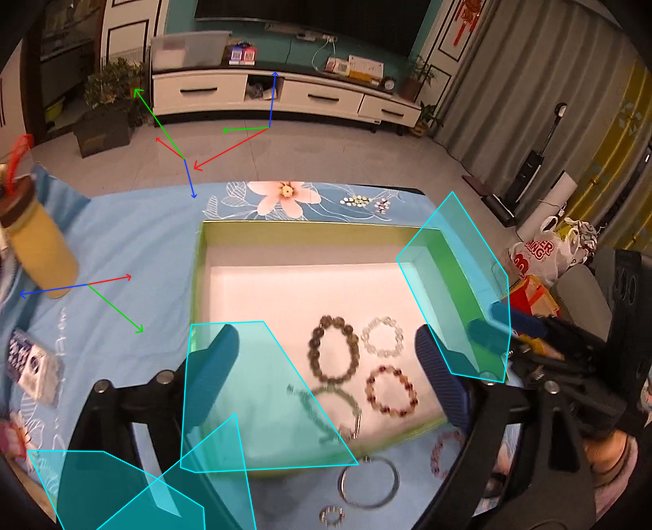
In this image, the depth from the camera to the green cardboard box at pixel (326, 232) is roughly 10 inches.
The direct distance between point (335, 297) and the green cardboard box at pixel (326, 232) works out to 3 inches.
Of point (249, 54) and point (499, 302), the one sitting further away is point (249, 54).
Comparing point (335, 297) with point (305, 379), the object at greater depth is point (335, 297).
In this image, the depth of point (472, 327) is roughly 6 inches.
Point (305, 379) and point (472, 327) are 6 inches apart.
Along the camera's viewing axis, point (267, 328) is 9 inches out.
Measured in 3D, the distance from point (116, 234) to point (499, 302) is 17 inches.
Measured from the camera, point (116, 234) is 9 inches away.
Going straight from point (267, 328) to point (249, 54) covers 64 inches.
